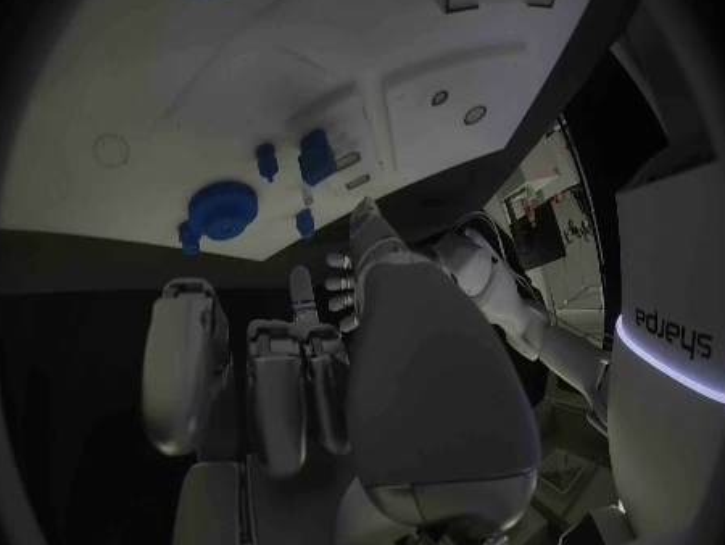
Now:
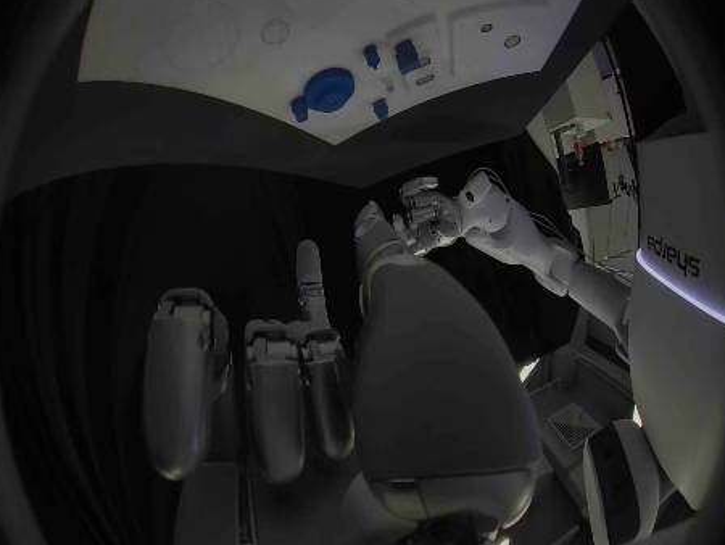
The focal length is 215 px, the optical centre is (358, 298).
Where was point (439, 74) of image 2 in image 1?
[376, 173]
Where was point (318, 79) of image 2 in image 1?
[200, 200]
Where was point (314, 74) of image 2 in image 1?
[196, 193]
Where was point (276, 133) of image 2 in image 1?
[177, 259]
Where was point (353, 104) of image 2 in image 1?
[262, 222]
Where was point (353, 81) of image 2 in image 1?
[254, 195]
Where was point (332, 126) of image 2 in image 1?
[249, 245]
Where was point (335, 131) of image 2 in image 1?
[255, 250]
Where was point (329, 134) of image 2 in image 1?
[248, 253]
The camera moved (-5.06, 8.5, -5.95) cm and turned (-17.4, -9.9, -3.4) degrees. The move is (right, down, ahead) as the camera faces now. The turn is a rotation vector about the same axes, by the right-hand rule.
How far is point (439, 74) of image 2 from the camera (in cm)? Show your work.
In image 1: (376, 173)
Lens distortion: too large to triangulate
Depth by eye ≈ 21.9 cm
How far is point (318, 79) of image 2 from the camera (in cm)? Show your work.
In image 1: (200, 200)
Lens distortion: too large to triangulate
Depth by eye ≈ 18.6 cm
